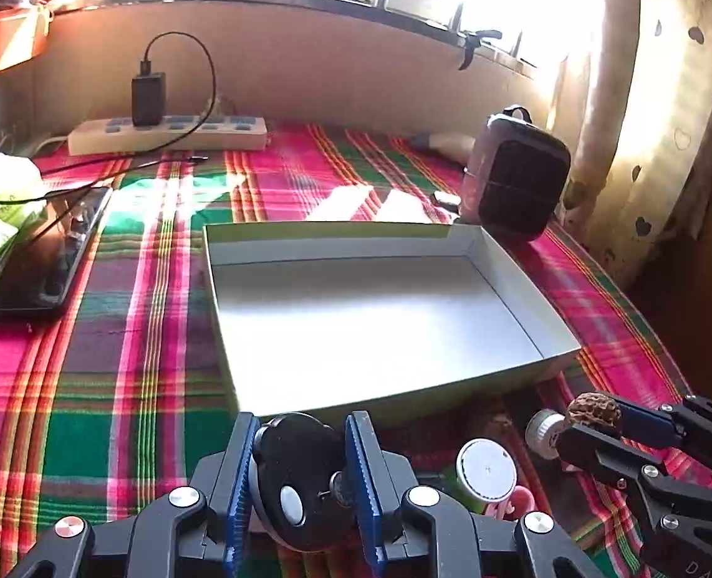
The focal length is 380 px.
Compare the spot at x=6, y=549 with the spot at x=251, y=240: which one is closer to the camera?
the spot at x=6, y=549
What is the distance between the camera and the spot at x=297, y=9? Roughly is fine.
about 46 cm
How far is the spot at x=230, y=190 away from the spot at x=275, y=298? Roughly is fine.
about 16 cm
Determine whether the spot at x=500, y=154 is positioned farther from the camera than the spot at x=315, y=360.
yes
